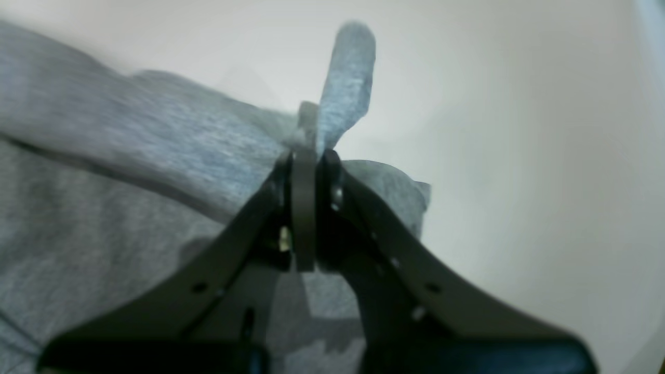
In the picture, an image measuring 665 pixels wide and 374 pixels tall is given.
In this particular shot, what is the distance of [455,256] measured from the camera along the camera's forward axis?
9.09 inches

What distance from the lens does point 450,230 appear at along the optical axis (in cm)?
23.2

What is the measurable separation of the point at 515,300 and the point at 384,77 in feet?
0.71

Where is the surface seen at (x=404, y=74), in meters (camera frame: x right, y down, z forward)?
(0.060, -0.093, 0.234)

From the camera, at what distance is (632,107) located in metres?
0.28

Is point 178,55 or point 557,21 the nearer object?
point 178,55

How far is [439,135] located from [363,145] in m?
0.07

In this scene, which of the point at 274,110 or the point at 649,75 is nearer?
the point at 274,110

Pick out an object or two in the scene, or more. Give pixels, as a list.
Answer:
- T-shirt (129, 156)

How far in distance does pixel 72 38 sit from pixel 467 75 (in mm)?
294

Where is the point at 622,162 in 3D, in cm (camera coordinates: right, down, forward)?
(28.6, -2.4, 27.6)

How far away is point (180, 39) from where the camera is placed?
0.20m

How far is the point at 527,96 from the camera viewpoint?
257 mm

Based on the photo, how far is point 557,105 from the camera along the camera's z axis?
0.26m

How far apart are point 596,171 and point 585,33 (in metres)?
0.14

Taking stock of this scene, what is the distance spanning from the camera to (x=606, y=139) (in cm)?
27.4

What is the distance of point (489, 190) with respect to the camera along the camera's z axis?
0.794 feet
